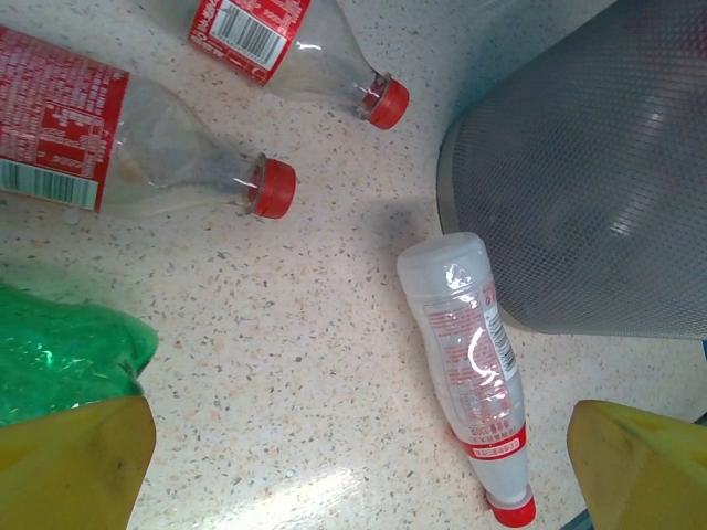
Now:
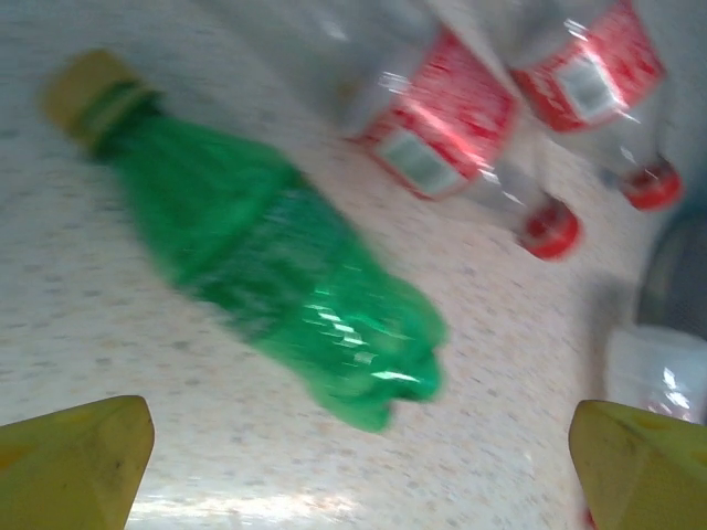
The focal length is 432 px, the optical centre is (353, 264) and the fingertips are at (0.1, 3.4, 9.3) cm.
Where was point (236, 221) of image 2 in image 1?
out of view
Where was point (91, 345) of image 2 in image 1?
out of view
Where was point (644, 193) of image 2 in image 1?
[377, 113]
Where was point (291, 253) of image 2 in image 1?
out of view
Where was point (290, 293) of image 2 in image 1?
out of view
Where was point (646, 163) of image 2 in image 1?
[367, 84]
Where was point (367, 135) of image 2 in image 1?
out of view
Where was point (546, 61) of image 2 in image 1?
[194, 23]
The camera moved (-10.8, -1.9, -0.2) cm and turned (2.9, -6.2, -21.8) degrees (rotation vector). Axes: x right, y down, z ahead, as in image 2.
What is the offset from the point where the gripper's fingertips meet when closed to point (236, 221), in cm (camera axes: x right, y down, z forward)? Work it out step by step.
In image 1: out of view, so can't triangulate
Depth by eye ≈ 12.6 cm
Right of the camera = (x - centre x) · depth / focal length = (236 - 353) · 12.6 / 432 = -3.4 cm
Down from the camera = (y - centre y) · depth / focal length = (221 - 264) · 12.6 / 432 = -1.3 cm
From the fingertips = (right, down, depth) - fingertips = (-3.4, -1.3, 12.6) - (0.1, 3.4, 9.3) = (-3.5, -4.7, 3.3) cm
Between the fingers? no
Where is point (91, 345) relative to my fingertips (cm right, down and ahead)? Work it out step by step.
In image 1: out of view, so can't triangulate
Depth by eye ≈ 15.9 cm
Right of the camera ≈ -9.8 cm
Down from the camera ≈ 3.0 cm
From the fingertips = (right, down, depth) - fingertips = (-9.8, 3.0, 15.9) - (0.1, 3.4, 9.3) = (-9.9, -0.4, 6.6) cm
Between the fingers? no
